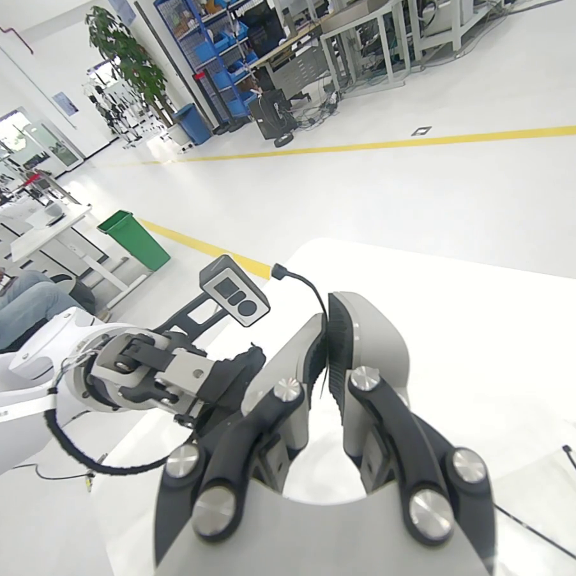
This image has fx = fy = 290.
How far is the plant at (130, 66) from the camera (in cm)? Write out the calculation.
Physical size ~ 53.3 cm
Endpoints: (120, 75), (147, 52)
Apparent size = sqrt((147 - 120)**2 + (75 - 52)**2) = 35 px
Depth = focal length * physical size / apparent size = 290 * 53.3 / 35 = 441.6 cm
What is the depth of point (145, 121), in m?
5.07
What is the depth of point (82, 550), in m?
1.21
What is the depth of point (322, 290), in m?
0.51
